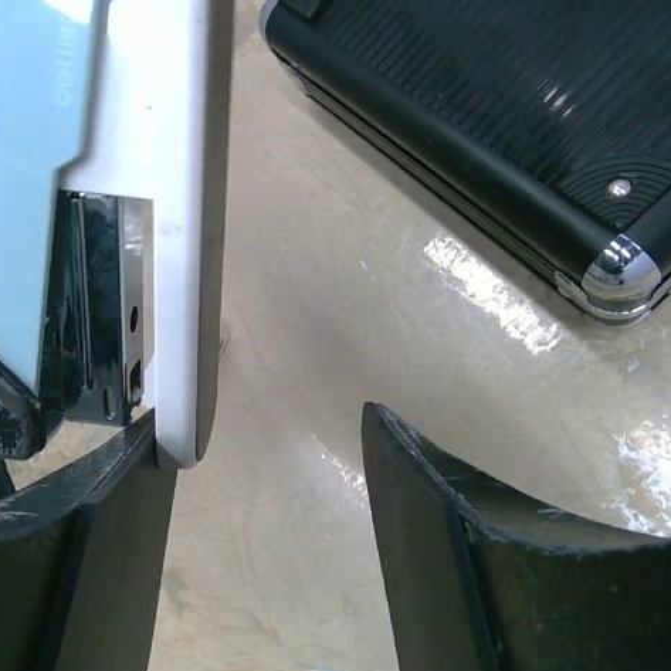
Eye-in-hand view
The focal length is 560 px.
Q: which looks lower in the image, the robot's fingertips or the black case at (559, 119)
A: In the image, the robot's fingertips appear lower than the black case at (559, 119).
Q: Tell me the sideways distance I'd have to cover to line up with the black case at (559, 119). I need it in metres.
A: About 0.092 m to the right, I think.
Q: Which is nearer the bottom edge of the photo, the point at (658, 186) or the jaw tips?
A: The jaw tips are closer to the bottom edge than the point at (658, 186).
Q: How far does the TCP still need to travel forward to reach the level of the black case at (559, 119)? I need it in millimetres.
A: Looks like 88 mm.
